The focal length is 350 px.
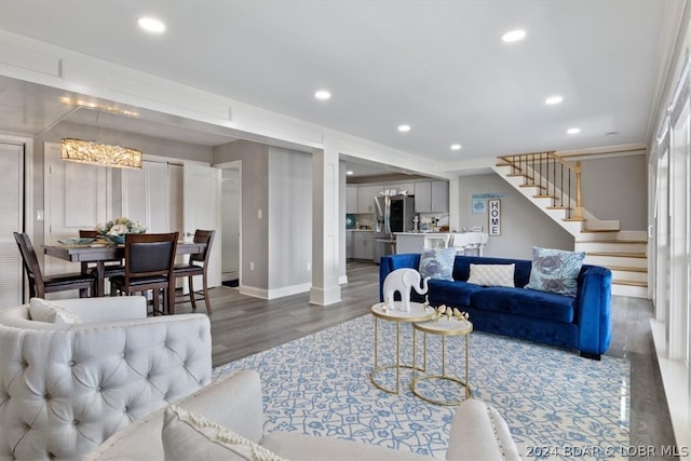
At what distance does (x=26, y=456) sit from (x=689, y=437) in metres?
2.94

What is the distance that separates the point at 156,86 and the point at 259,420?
3.16 metres

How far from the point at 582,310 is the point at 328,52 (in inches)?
119

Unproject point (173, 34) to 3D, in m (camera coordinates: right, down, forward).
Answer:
(-1.22, -1.39, 2.48)

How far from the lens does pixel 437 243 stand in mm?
7078

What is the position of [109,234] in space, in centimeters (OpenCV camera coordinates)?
(-251, 5, 374)

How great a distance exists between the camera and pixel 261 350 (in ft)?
10.4

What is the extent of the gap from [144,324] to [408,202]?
8.32m

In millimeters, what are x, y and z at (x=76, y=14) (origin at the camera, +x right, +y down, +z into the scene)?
(-1728, -1385, 2250)

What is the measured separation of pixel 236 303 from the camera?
16.2 feet

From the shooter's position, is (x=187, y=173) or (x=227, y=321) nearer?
(x=227, y=321)

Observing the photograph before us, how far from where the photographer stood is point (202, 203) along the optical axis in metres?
5.91

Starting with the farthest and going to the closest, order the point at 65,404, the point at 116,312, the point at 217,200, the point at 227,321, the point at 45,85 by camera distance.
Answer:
the point at 217,200, the point at 227,321, the point at 45,85, the point at 116,312, the point at 65,404

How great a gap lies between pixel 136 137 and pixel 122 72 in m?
2.74

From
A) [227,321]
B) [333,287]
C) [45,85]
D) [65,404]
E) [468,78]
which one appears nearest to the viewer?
[65,404]

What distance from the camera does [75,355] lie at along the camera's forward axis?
1201 millimetres

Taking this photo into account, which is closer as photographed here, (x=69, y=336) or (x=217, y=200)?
(x=69, y=336)

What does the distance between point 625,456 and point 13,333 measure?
2697 millimetres

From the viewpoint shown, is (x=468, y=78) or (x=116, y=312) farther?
(x=468, y=78)

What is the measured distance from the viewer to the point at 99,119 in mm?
4609

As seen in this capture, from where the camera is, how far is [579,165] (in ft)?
20.6

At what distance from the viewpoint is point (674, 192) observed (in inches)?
119

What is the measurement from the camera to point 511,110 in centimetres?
419
